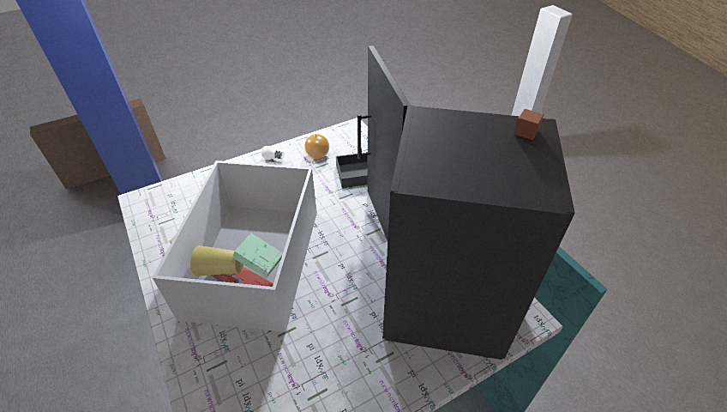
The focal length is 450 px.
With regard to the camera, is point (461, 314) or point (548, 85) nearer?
point (461, 314)

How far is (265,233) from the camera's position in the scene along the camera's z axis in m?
1.227

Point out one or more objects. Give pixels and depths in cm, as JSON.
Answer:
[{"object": "cup", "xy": [213, 262], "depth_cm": 103.3}, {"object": "bulb", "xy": [271, 153], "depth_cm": 142.4}, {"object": "block", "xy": [528, 124], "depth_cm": 75.2}, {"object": "box", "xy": [257, 255], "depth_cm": 102.9}]

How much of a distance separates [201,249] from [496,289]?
2.201 feet

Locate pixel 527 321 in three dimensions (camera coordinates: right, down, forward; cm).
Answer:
(38.2, 26.8, 103.6)

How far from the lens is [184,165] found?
8.581 feet

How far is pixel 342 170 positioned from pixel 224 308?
0.599 m

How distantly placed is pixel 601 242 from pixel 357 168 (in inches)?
57.05

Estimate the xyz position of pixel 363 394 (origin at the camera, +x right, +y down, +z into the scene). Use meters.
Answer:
(-0.001, 0.388, 0.920)

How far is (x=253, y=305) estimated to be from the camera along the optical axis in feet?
3.118

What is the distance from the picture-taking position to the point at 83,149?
7.808 ft

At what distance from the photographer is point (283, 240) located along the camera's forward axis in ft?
3.960

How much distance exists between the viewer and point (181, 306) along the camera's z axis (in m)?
0.992

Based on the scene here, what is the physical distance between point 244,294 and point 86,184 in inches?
81.46

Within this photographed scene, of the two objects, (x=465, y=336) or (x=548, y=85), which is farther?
(x=548, y=85)

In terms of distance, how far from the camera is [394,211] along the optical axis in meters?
0.706

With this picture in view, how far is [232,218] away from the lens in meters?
1.266

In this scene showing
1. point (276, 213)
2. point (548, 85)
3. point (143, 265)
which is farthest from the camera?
point (548, 85)
